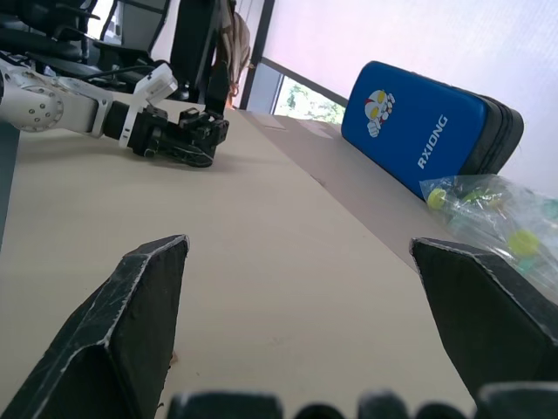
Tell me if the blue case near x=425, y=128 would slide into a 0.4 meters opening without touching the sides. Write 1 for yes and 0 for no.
1
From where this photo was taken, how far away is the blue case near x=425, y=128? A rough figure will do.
0.63 meters.
